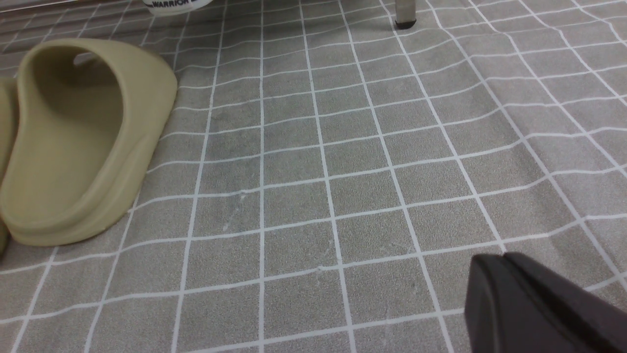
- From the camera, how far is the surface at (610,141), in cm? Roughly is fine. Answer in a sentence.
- It's roughly 32 cm from the lens.
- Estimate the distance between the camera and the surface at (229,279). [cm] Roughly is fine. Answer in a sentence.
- Its depth is about 28 cm.
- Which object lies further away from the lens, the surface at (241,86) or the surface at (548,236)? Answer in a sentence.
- I'd go with the surface at (241,86).
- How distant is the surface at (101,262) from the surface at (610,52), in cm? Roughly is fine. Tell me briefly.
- Somewhere around 45 cm.
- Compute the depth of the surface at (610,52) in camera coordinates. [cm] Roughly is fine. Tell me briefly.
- About 40 cm.
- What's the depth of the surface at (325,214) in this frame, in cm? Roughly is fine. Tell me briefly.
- Estimated at 31 cm.
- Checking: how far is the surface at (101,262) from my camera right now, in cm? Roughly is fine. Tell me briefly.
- Close to 30 cm.
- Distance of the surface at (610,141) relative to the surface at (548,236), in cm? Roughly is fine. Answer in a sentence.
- It comes to 10 cm.
